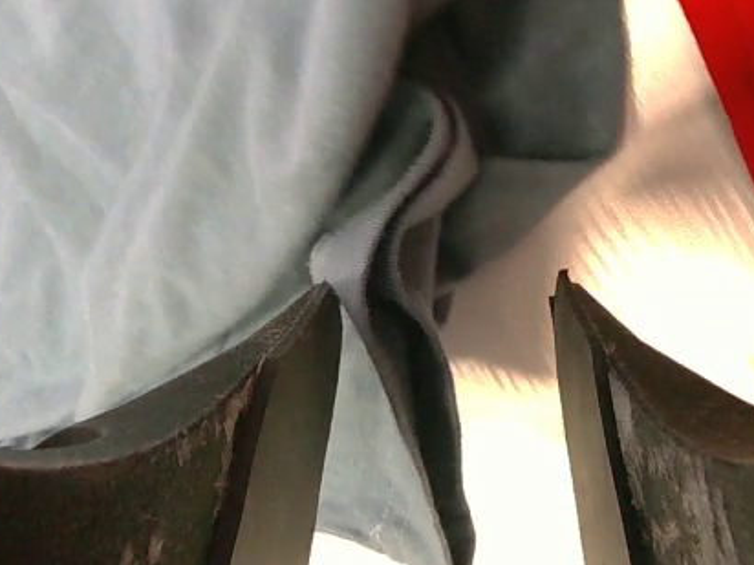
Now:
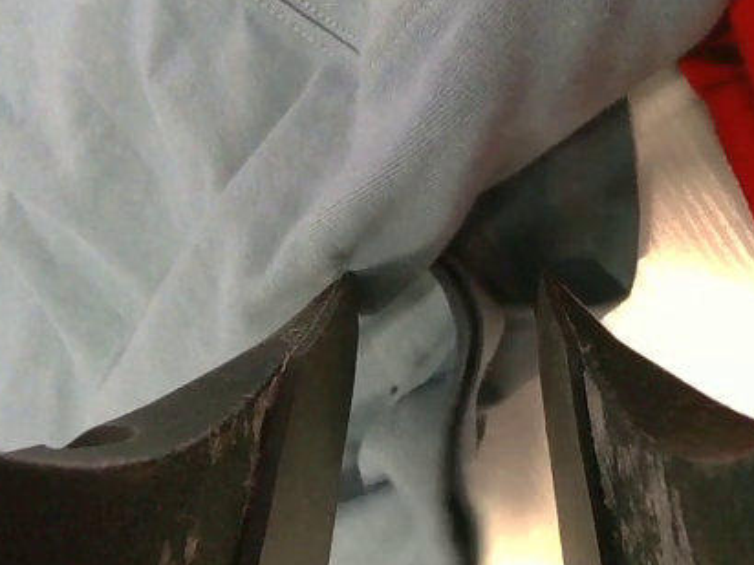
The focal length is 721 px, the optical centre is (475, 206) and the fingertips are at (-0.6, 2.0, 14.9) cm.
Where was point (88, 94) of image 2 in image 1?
out of view
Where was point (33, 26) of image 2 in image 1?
out of view
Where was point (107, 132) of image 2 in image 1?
[80, 5]
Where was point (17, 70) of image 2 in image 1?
out of view
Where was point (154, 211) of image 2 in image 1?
[129, 91]
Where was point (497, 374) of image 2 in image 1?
[464, 239]
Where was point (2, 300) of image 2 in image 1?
out of view
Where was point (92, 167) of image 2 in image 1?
[67, 44]
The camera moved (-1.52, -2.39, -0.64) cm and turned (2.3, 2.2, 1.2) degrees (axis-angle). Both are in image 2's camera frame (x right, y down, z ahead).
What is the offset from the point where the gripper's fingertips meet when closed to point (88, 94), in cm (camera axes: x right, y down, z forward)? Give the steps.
Same point in image 1: out of view, so can't triangulate
Depth by eye ≈ 20.7 cm
Right of the camera = (x − centre x) × depth / focal length = (88 − 475) × 20.7 / 721 = -11.1 cm
Down from the camera = (y − centre y) × depth / focal length = (94 − 206) × 20.7 / 721 = -3.2 cm
From the fingertips = (right, down, depth) − fingertips = (-11.1, -3.2, 20.7) − (-0.6, 2.0, 14.9) = (-10.5, -5.2, 5.8) cm
Between the fingers? no
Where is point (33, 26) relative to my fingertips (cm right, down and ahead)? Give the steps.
Same point in image 1: out of view, so can't triangulate
Depth by eye ≈ 21.6 cm
Right of the camera ≈ -13.4 cm
Down from the camera ≈ -5.5 cm
From the fingertips = (right, down, depth) − fingertips = (-13.4, -5.5, 21.6) − (-0.6, 2.0, 14.9) = (-12.8, -7.5, 6.7) cm
Between the fingers? no
